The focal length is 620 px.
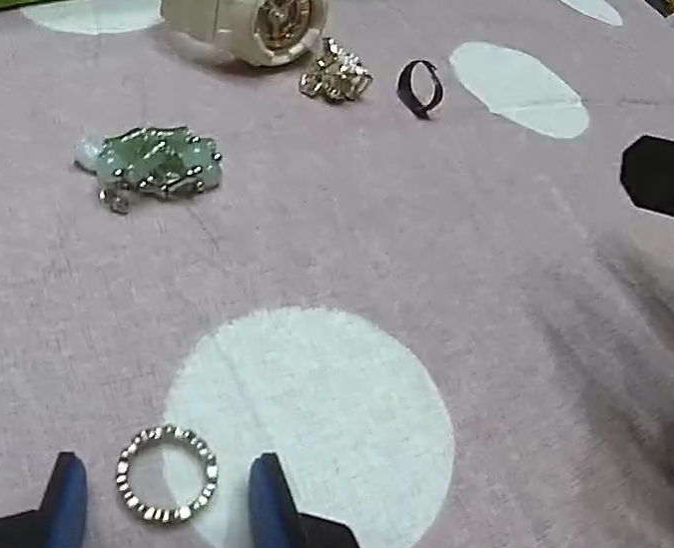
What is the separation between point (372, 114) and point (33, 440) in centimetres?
16.1

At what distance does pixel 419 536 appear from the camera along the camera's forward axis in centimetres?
13.2

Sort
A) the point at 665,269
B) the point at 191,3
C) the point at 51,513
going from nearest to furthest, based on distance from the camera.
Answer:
the point at 51,513 → the point at 191,3 → the point at 665,269

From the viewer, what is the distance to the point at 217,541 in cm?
11.8

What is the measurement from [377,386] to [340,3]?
0.195 meters

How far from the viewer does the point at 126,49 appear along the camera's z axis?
211 mm

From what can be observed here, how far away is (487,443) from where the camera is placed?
0.152 m

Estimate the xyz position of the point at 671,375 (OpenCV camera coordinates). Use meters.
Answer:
(0.119, 0.031, 0.188)

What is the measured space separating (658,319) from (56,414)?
7.81 inches

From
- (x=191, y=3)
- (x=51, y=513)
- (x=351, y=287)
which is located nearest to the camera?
(x=51, y=513)

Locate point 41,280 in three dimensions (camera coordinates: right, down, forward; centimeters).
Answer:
(-7.4, 0.1, 14.3)

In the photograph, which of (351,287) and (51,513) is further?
(351,287)

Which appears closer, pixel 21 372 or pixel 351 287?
pixel 21 372

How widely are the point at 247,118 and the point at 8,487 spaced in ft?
0.458

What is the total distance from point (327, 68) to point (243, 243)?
8.3 centimetres

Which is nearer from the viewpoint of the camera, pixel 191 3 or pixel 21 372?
pixel 21 372

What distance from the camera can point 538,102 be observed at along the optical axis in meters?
0.265

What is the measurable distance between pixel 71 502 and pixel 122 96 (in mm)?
143

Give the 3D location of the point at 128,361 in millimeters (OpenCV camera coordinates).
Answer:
(-49, 21, 137)

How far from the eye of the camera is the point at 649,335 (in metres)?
0.196

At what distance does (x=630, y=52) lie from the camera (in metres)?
0.353

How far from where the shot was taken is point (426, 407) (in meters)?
0.153

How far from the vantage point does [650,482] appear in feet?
0.527
